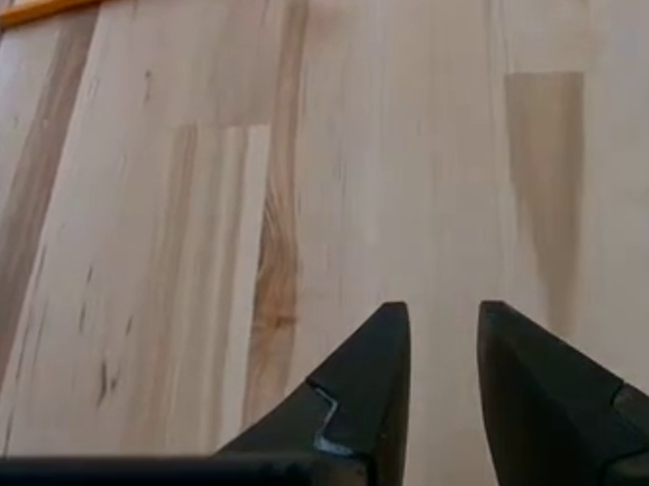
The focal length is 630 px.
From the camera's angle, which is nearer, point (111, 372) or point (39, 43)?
point (111, 372)

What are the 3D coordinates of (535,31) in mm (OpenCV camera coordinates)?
(91, -91, 260)

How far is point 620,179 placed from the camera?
0.23 m

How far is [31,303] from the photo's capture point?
253mm

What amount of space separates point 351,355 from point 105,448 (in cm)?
17.6

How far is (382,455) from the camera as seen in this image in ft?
0.20

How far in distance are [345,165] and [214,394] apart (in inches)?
3.91

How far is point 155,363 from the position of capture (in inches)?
9.36

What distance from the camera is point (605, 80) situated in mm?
245

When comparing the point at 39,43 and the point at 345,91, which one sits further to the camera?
the point at 39,43

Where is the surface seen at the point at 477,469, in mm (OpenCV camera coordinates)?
(50, 74, 202)

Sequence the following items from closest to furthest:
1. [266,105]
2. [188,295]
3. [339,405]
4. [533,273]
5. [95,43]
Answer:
[339,405] < [533,273] < [188,295] < [266,105] < [95,43]

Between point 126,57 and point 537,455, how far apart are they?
0.889ft

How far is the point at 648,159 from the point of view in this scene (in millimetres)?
229

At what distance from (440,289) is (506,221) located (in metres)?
0.04

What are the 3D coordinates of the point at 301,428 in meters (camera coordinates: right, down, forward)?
(-0.002, 0.019, 0.065)

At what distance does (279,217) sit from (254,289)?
0.03 m

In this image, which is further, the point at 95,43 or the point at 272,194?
the point at 95,43

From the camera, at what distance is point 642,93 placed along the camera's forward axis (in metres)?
0.24

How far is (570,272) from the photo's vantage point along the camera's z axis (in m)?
0.22

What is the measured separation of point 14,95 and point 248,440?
0.28 m

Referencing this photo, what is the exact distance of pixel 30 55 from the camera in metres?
0.30

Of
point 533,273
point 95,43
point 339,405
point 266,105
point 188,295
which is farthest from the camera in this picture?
point 95,43
